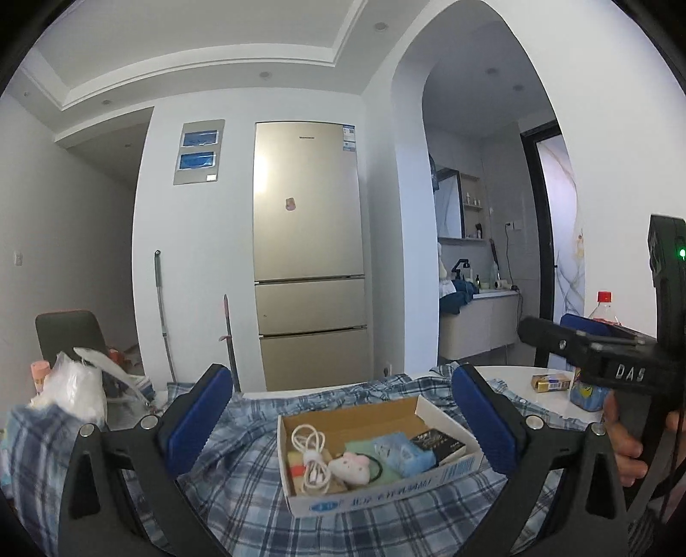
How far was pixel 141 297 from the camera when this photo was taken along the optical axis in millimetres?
1398

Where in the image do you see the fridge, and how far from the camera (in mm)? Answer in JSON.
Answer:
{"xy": [307, 253], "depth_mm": 1205}

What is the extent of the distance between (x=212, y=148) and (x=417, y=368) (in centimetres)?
199.2

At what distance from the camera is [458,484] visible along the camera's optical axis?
0.750 ft

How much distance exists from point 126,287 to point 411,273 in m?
3.538

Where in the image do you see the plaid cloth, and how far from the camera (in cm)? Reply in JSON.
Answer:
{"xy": [240, 497], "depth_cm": 22.3}

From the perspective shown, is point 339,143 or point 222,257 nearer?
point 339,143

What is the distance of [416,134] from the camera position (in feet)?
4.632

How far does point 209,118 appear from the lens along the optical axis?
1451mm

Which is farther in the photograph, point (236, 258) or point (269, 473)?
point (236, 258)

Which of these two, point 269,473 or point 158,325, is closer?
point 269,473

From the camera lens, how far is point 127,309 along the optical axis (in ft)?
8.801

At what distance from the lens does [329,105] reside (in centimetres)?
170.1

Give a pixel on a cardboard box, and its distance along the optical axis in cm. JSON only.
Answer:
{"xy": [377, 454], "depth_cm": 28.3}

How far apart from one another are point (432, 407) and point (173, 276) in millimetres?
1678

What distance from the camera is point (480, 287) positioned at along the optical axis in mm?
2057

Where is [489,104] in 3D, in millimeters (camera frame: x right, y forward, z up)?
(1189, 1491, 1493)

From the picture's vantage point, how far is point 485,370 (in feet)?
1.926

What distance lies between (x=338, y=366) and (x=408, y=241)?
77.7 cm

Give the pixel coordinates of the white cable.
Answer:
(310,456)

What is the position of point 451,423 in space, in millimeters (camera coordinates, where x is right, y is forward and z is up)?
(157, 324, -195)
